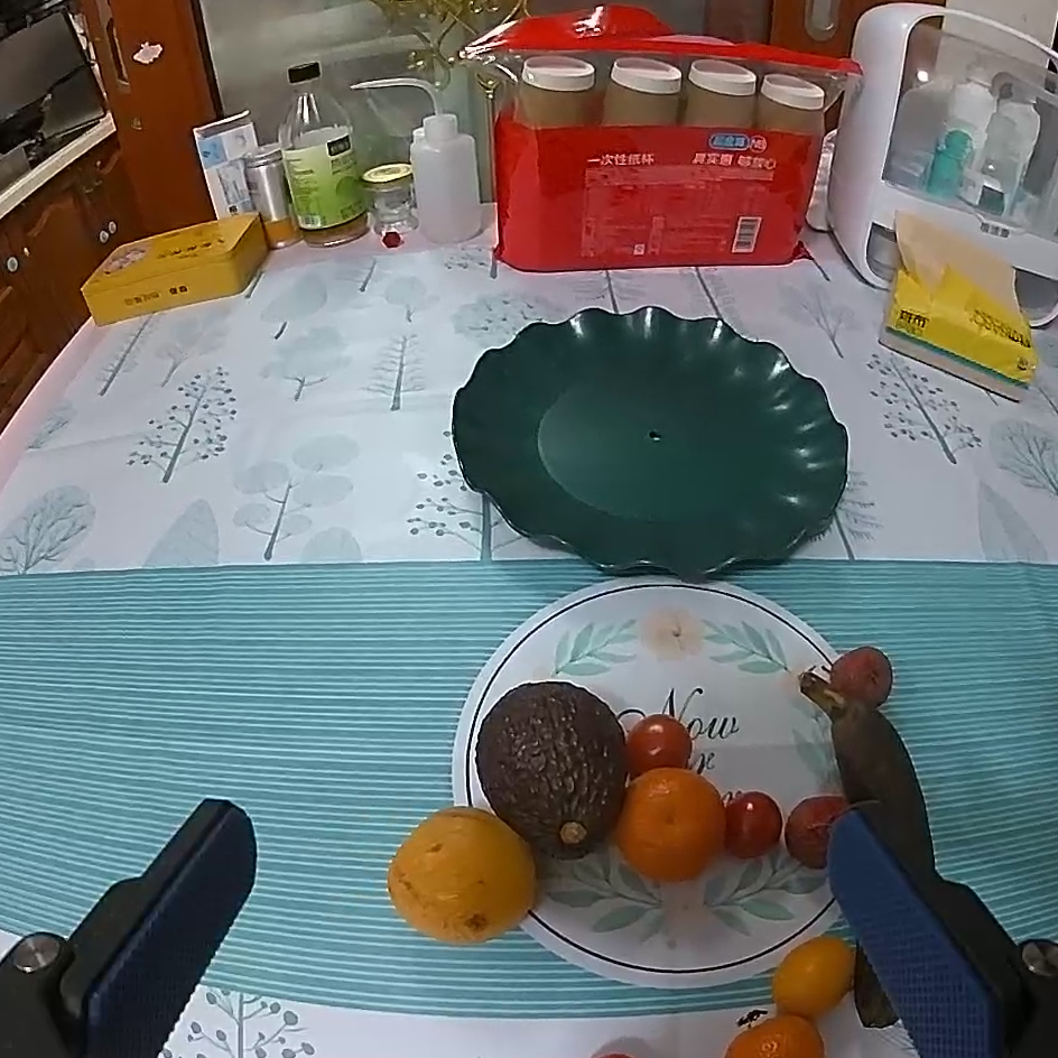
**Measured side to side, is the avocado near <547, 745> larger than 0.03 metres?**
yep

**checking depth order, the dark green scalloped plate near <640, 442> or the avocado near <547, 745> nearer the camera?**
The avocado, by the look of it.

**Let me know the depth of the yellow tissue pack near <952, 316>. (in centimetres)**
43.9 centimetres from the camera.

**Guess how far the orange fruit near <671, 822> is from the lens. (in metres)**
Somewhere near 0.253 metres.

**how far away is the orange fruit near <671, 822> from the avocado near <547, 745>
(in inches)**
Just about 2.3 inches.

